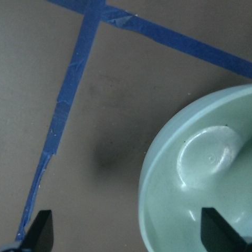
[request] how far do my fingers have to go to hit the green bowl near (211, 173), each way
Reply in plain English.
[reply] You'd move 69 mm to the right, 18 mm up and 31 mm forward.
